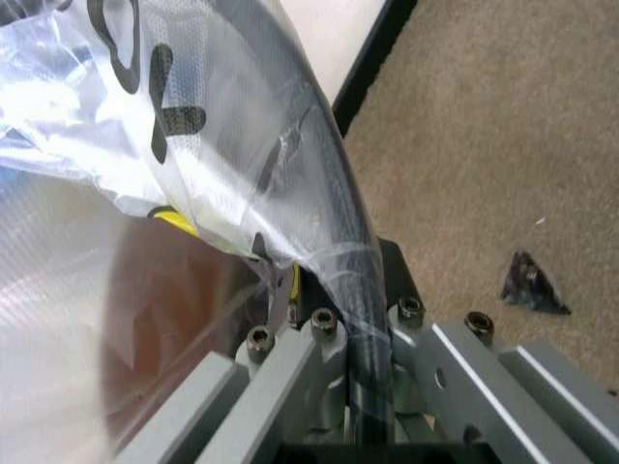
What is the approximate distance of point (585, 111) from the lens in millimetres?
319

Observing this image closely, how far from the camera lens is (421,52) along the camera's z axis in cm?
46.7

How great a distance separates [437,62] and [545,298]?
0.274m

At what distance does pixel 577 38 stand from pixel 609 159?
11.0 centimetres

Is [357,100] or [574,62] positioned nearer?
[574,62]

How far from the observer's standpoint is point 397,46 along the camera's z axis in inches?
19.57

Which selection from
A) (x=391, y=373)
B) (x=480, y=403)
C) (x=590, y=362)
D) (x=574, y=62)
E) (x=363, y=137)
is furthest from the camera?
(x=363, y=137)

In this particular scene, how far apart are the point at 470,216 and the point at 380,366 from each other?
1.142 ft

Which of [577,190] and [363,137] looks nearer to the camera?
[577,190]

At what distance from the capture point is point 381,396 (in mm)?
87

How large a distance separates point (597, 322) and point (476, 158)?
177 millimetres

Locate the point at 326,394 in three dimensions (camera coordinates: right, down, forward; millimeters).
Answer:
(5, 34, 88)

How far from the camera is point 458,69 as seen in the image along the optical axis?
1.389 feet

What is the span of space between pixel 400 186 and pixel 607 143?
220mm

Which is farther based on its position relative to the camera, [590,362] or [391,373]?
[590,362]

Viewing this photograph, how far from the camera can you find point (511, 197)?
354mm

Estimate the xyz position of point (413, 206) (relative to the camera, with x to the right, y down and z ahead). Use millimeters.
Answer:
(149, -30, 438)

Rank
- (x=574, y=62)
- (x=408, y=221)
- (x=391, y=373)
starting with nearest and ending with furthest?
(x=391, y=373), (x=574, y=62), (x=408, y=221)

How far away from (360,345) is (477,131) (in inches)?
15.12

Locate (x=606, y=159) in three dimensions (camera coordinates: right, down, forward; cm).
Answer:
(29.1, -5.5, 30.1)

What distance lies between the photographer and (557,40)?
0.347 metres

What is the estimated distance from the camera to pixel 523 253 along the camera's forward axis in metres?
0.336

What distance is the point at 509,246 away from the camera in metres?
0.347
